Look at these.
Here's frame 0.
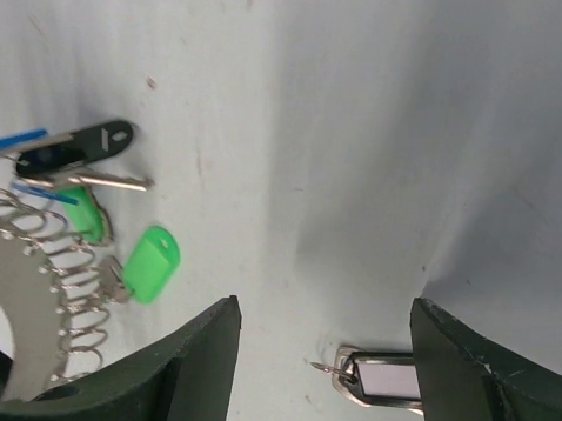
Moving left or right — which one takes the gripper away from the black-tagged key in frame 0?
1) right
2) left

1)

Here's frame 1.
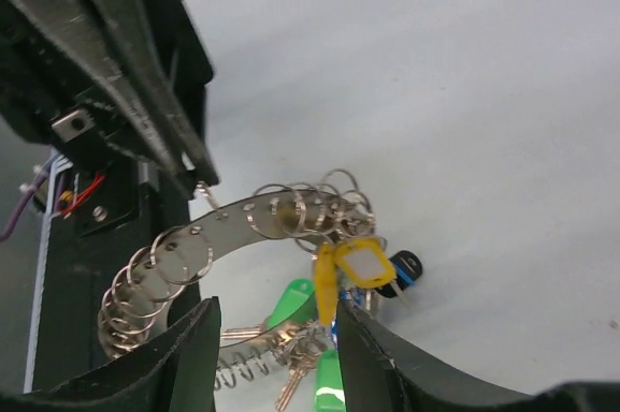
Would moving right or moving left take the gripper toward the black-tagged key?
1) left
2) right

2)

